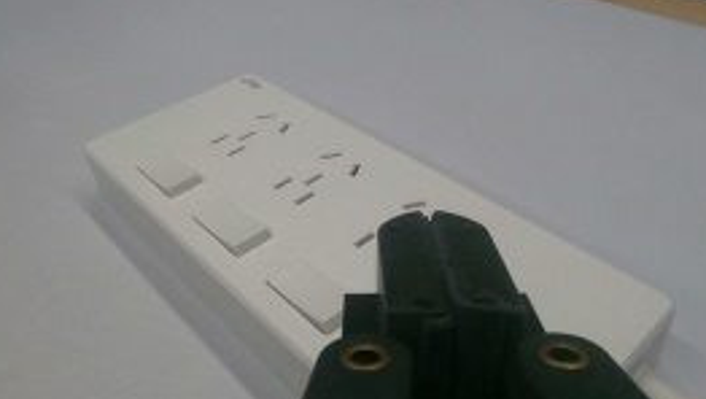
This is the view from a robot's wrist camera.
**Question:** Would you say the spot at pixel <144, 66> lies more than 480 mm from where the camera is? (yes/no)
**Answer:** No

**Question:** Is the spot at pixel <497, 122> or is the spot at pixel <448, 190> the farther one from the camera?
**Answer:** The more distant is the spot at pixel <497, 122>.

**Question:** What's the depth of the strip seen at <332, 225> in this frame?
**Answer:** Somewhere near 199 mm.

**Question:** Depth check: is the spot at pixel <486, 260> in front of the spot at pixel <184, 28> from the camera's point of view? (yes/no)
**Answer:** Yes

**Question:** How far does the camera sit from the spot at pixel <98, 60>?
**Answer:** 373 mm, roughly.

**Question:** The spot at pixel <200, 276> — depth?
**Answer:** Estimated at 198 mm.

